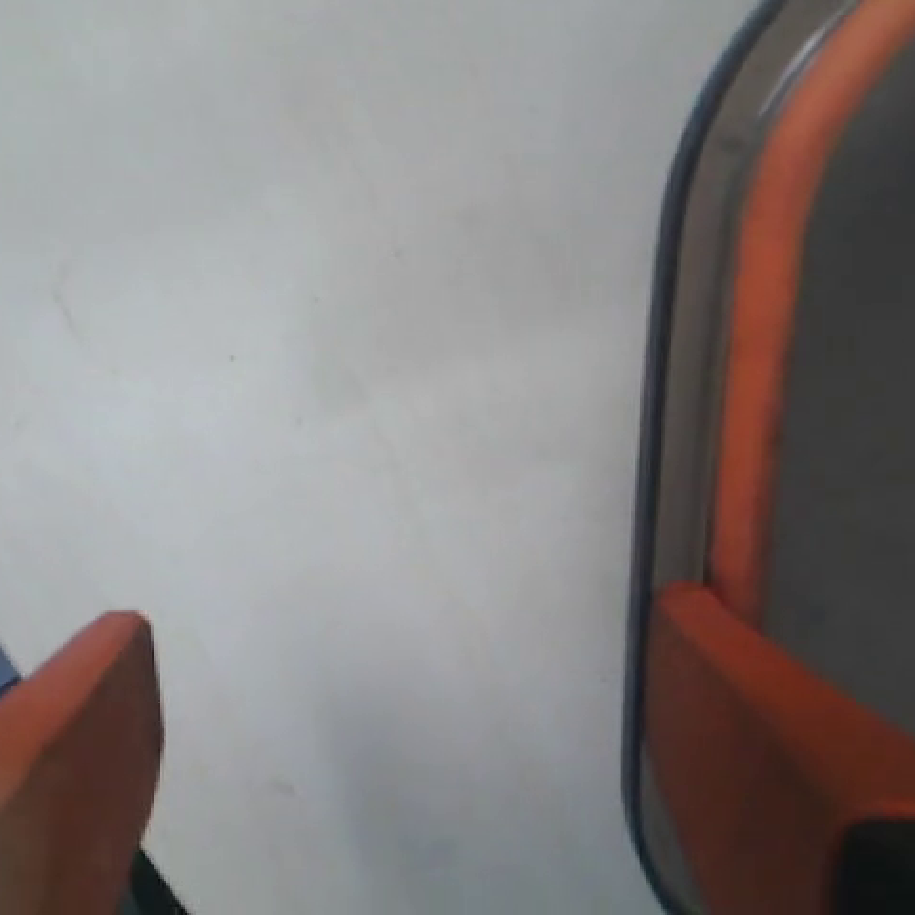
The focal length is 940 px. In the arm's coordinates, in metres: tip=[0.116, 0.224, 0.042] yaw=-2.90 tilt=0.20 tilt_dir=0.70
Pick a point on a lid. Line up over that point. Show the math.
Lid: at (885, 342)
Going straight down, the gripper lands at: (456, 472)
Error right in the picture ≈ 0.061 m
Error up in the picture ≈ 0.035 m
Picture right, in the arm's axes = (cos(yaw), sin(yaw)) = (cos(-2.90), sin(-2.90)) = (-0.971, -0.239)
Picture up, in the arm's axes = (-sin(yaw), cos(yaw)) = (0.239, -0.971)
Move = error right × picture right + error up × picture up = 0.061 × (-0.971, -0.239) + 0.035 × (0.239, -0.971) = (-0.051, -0.049) m
New position = tip + move = (0.116, 0.224) + (-0.051, -0.049) = (0.065, 0.175) m
Distance to move = √((-0.051)² + (-0.049)²) = 0.071 m
Lined up already (within 0.02 m)? 0.071 ≥ 0.02, so no
